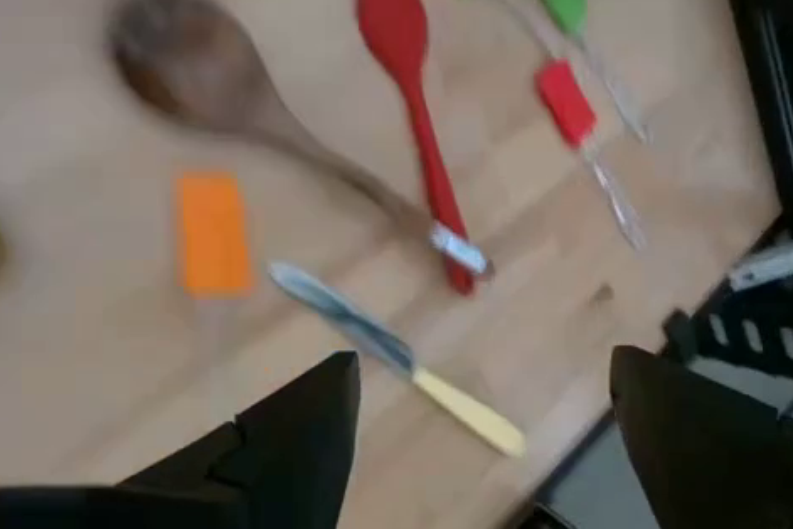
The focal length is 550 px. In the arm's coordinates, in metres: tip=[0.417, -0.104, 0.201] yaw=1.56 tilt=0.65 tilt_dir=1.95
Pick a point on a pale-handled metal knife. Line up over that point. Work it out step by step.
Pale-handled metal knife: pixel (379, 342)
Where the gripper would land: (227, 272)
Error right in the image ≈ 0.085 m
Error up in the image ≈ -0.047 m
Image right, in the arm's axes = (cos(yaw), sin(yaw)) = (cos(1.56), sin(1.56)) = (0.011, 1.000)
Image up, in the arm's axes = (-sin(yaw), cos(yaw)) = (-1.000, 0.011)
Move = error right × image right + error up × image up = 0.085 × (0.011, 1.000) + (-0.047) × (-1.000, 0.011) = (0.048, 0.084) m
New position = tip + move = (0.417, -0.104) + (0.048, 0.084) = (0.465, -0.020) m
Distance to move = √(0.048² + 0.084²) = 0.097 m
Lined up before moving (within 0.02 m)? 0.097 ≥ 0.02, so no
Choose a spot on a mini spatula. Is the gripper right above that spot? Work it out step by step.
Mini spatula: pixel (389, 4)
Where the gripper would land: (227, 272)
Error right in the image ≈ 0.092 m
Error up in the image ≈ 0.144 m
Image right, in the arm's axes = (cos(yaw), sin(yaw)) = (cos(1.56), sin(1.56)) = (0.011, 1.000)
Image up, in the arm's axes = (-sin(yaw), cos(yaw)) = (-1.000, 0.011)
Move = error right × image right + error up × image up = 0.092 × (0.011, 1.000) + 0.144 × (-1.000, 0.011) = (-0.143, 0.094) m
New position = tip + move = (0.417, -0.104) + (-0.143, 0.094) = (0.274, -0.010) m
Distance to move = √((-0.143)² + 0.094²) = 0.171 m
Lined up (within 0.02 m)? 0.171 ≥ 0.02, so no
